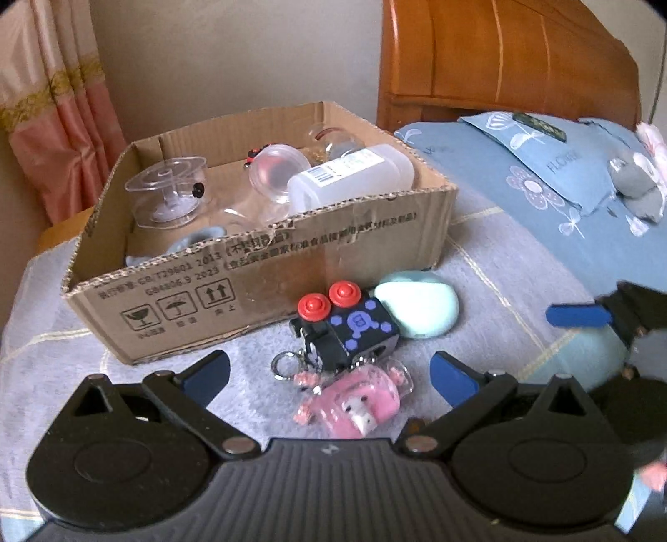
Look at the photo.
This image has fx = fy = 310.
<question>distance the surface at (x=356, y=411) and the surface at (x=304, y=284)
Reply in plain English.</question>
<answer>The surface at (x=304, y=284) lies at a distance from the surface at (x=356, y=411) of about 8.2cm.</answer>
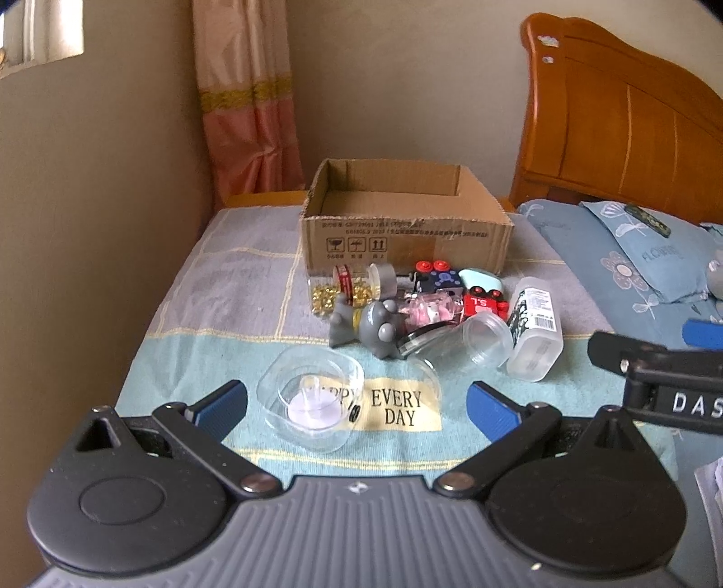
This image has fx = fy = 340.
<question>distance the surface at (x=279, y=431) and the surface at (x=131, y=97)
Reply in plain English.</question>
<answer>The surface at (x=131, y=97) lies at a distance from the surface at (x=279, y=431) of about 64.4cm.</answer>
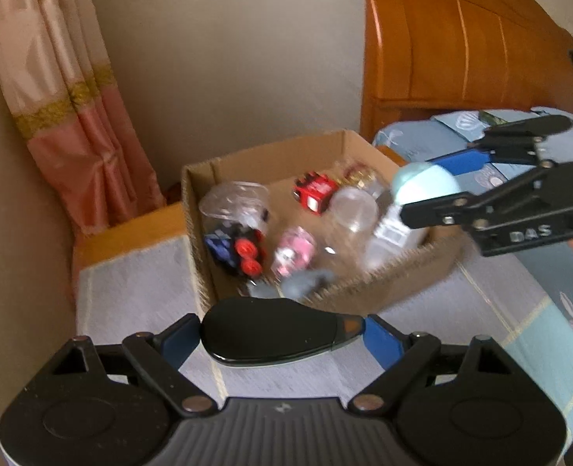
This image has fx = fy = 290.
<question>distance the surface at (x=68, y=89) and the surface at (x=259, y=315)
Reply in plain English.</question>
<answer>The surface at (x=259, y=315) lies at a distance from the surface at (x=68, y=89) of about 54.5cm.</answer>
